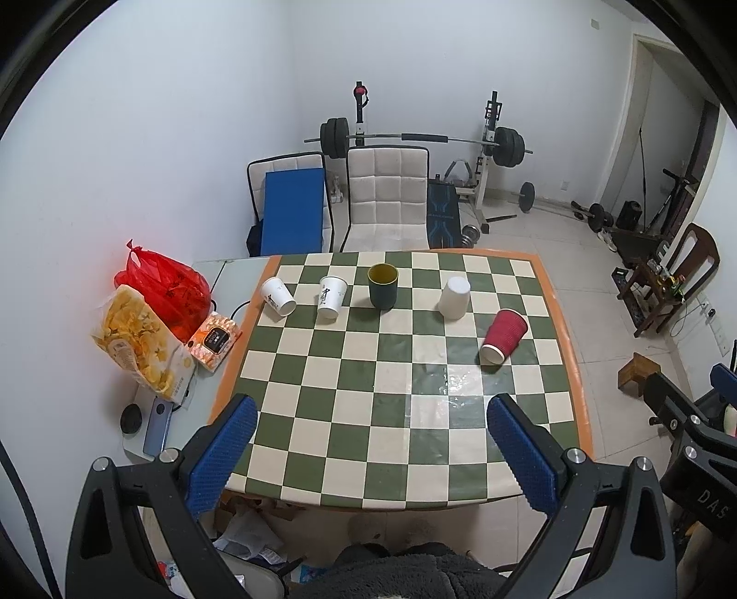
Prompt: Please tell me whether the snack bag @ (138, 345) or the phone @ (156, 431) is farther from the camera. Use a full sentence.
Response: For the snack bag @ (138, 345) versus the phone @ (156, 431), the deeper object is the phone.

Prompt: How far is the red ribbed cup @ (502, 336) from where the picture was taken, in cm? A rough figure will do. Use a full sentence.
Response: The red ribbed cup @ (502, 336) sits 57 cm from the camera.

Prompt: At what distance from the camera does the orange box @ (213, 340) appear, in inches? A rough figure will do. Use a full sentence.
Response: In this image, the depth of the orange box @ (213, 340) is roughly 24 in.

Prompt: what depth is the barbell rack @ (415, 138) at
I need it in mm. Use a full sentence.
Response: The z-distance from the camera to the barbell rack @ (415, 138) is 1720 mm.

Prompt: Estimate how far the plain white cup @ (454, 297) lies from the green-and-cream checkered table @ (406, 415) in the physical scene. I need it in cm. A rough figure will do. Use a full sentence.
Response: The straight-line distance between the green-and-cream checkered table @ (406, 415) and the plain white cup @ (454, 297) is 28 cm.

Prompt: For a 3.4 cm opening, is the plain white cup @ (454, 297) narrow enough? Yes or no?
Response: No.

